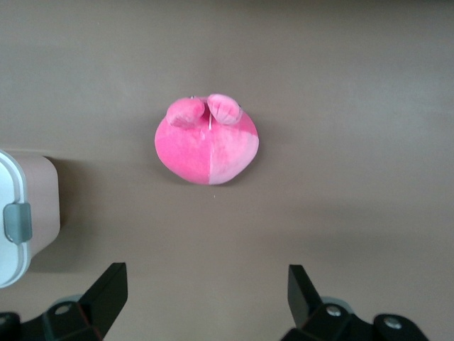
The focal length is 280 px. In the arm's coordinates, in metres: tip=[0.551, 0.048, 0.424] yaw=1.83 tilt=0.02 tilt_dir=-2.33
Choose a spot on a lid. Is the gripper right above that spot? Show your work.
Lid: pixel (15, 207)
Going straight down, the gripper lands at: (223, 179)
Gap right in the picture: about -0.332 m
Gap up in the picture: about -0.022 m
Picture right, in the arm's axes = (cos(yaw), sin(yaw)) = (cos(1.83), sin(1.83)) = (-0.256, 0.967)
Picture up, in the arm's axes = (-sin(yaw), cos(yaw)) = (-0.967, -0.256)
Move = gap right * picture right + gap up * picture up = -0.332 * (-0.256, 0.967) + (-0.022) * (-0.967, -0.256) = (0.106, -0.315) m
Target = tip + move = (0.551, 0.048) + (0.106, -0.315) = (0.657, -0.267) m
Length of the move = sqrt(0.106^2 + (-0.315)^2) = 0.332 m
Lined up (within 0.02 m)? 0.332 >= 0.02, so no
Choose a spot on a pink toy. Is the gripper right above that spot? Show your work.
Pink toy: pixel (206, 138)
Going straight down, the gripper lands at: (223, 179)
Gap right in the picture: about -0.025 m
Gap up in the picture: about 0.083 m
Picture right, in the arm's axes = (cos(yaw), sin(yaw)) = (cos(1.83), sin(1.83)) = (-0.256, 0.967)
Picture up, in the arm's axes = (-sin(yaw), cos(yaw)) = (-0.967, -0.256)
Move = gap right * picture right + gap up * picture up = -0.025 * (-0.256, 0.967) + 0.083 * (-0.967, -0.256) = (-0.074, -0.045) m
Target = tip + move = (0.551, 0.048) + (-0.074, -0.045) = (0.477, 0.003) m
Length of the move = sqrt((-0.074)^2 + (-0.045)^2) = 0.087 m
Lined up (within 0.02 m)? 0.087 >= 0.02, so no
